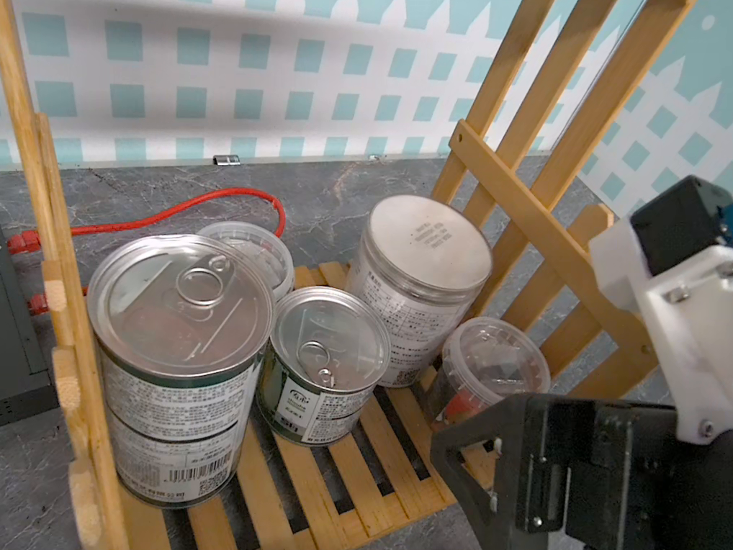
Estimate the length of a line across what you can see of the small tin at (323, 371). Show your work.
True size: about 9.4 cm
Opposite edges: (308, 445), (341, 291)
Size in pixels = sqrt((341 - 308)^2 + (445 - 291)^2) = 157 px
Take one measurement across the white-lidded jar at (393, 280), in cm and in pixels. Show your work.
True size: about 7.5 cm
Opposite edges: (355, 255), (457, 323)
Size in pixels = sqrt((457 - 355)^2 + (323 - 255)^2) = 123 px
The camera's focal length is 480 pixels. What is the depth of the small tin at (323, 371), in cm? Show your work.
Depth = focal length * true size / size in pixels = 480 * 9.4 / 157 = 28.7 cm
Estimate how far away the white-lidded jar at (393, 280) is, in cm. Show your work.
Depth = focal length * true size / size in pixels = 480 * 7.5 / 123 = 29.3 cm
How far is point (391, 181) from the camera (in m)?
0.57
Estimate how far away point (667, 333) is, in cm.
18.1
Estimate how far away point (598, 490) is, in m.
0.16
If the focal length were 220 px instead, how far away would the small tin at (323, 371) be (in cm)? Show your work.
Depth = focal length * true size / size in pixels = 220 * 9.4 / 157 = 13.2 cm
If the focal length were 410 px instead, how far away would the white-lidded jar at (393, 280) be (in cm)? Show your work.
Depth = focal length * true size / size in pixels = 410 * 7.5 / 123 = 25.0 cm
